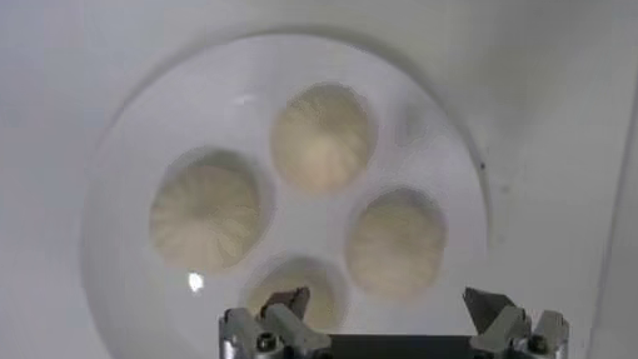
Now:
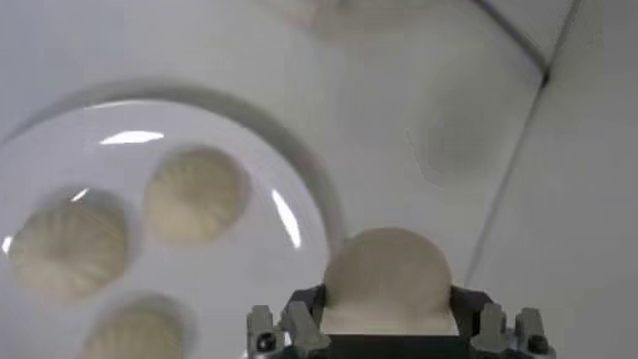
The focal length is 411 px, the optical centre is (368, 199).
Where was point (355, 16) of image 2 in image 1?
out of view
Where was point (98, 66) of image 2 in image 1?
[185, 8]
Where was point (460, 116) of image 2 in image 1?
out of view
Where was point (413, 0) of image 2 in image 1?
out of view
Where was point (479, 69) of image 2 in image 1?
out of view
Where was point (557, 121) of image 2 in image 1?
out of view
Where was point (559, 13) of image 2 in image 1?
out of view
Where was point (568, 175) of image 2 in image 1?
out of view
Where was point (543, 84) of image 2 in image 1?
out of view
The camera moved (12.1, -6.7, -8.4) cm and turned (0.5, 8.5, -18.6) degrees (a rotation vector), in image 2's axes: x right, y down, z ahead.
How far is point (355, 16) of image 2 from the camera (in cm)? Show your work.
Same point in image 1: out of view, so can't triangulate
Depth ≈ 45.6 cm
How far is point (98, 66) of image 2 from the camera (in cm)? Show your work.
Same point in image 1: (185, 8)
Lens distortion: small
With the camera's turn undone = (185, 8) rotated by (-0.5, -8.5, 18.6) degrees = (186, -62)
Parallax in y = -62 − 66 = -128 px
Pixels from centre = -62 − 199 = -261 px
Depth = (focal length × move down − pixels from centre × move ahead) ÷ parallax = (411 × (-6.7) − (-261) × (-8.4)) ÷ (-128) = (-2753.7 − 2192.4) ÷ (-128) = -4946.1 ÷ (-128) = 38.6 cm
